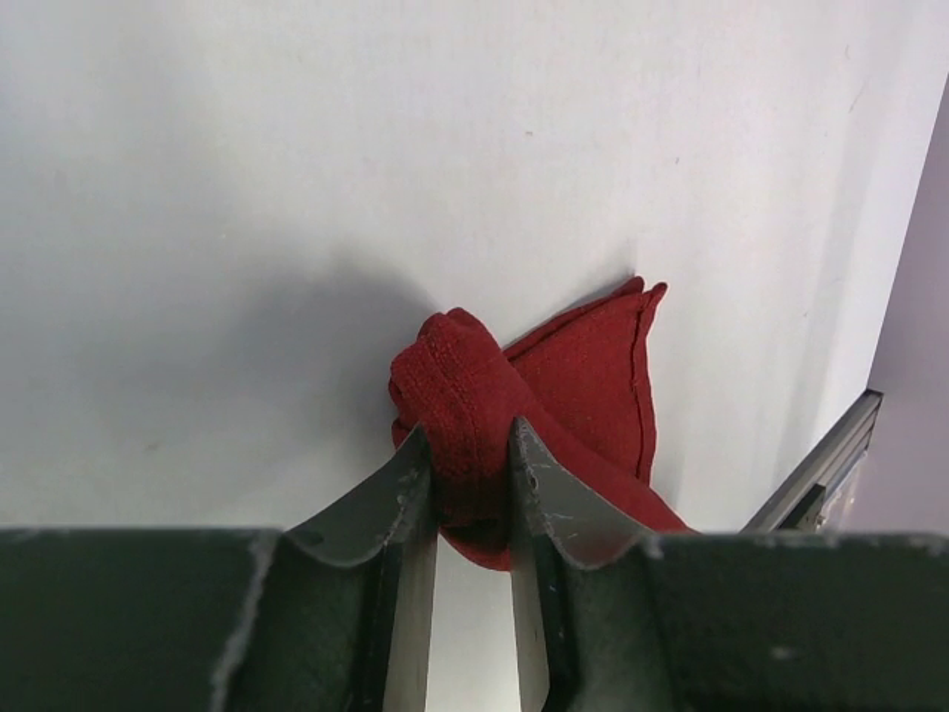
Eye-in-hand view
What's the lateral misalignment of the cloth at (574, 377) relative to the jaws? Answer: Around 37 mm to the right.
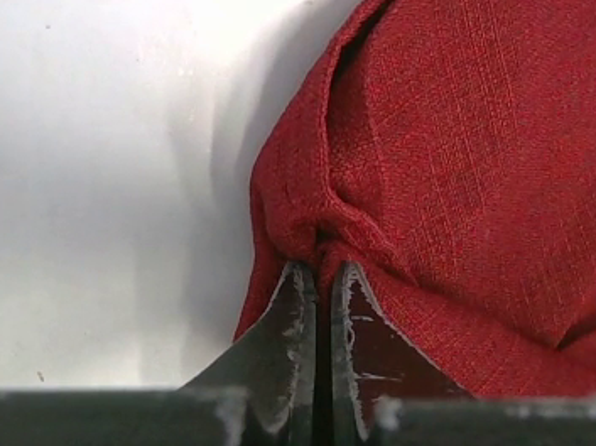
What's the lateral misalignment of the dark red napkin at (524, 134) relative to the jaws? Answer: Around 53 mm to the right.
